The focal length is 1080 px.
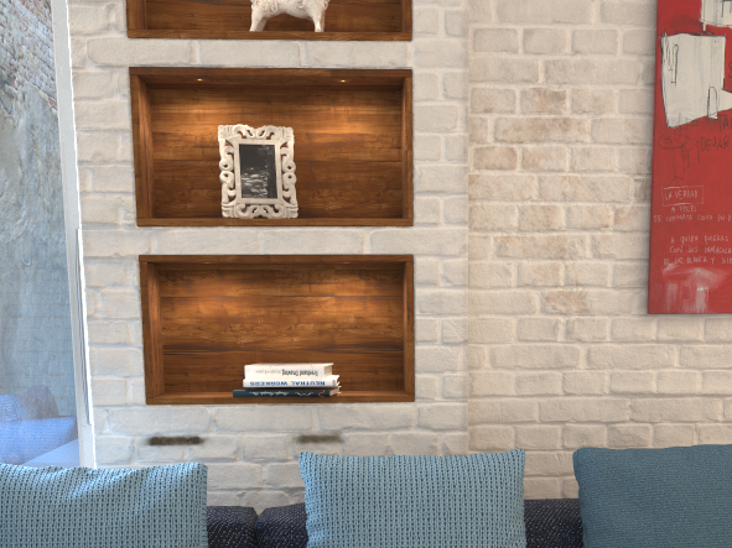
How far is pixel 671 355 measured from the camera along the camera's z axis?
2971 millimetres

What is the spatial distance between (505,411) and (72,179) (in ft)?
4.27

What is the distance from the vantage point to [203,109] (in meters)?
2.97

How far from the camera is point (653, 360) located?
2.97 m

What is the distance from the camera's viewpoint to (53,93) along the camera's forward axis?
3.06m

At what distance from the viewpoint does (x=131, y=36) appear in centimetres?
280

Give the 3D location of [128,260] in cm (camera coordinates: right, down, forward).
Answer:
(-59, -3, 278)

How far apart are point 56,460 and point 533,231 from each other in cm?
146

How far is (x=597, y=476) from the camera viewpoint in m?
2.41

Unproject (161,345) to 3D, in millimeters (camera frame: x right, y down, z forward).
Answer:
(-543, 193, 2930)

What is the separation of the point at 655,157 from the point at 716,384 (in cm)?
63

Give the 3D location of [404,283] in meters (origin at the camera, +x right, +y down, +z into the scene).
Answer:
(0.10, 0.03, 2.89)

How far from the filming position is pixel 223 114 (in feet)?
9.75

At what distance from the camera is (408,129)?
2.80 meters

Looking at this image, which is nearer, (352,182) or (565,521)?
(565,521)

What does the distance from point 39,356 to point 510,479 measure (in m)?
1.40

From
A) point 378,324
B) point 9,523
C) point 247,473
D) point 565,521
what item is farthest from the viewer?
point 378,324

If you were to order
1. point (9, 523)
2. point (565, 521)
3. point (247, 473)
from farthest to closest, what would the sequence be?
point (247, 473) → point (565, 521) → point (9, 523)

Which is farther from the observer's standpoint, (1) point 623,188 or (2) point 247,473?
(1) point 623,188

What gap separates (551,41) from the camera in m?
3.00

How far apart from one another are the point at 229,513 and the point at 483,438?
2.55ft

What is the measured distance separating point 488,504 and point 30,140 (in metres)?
1.59

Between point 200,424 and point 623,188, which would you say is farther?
point 623,188
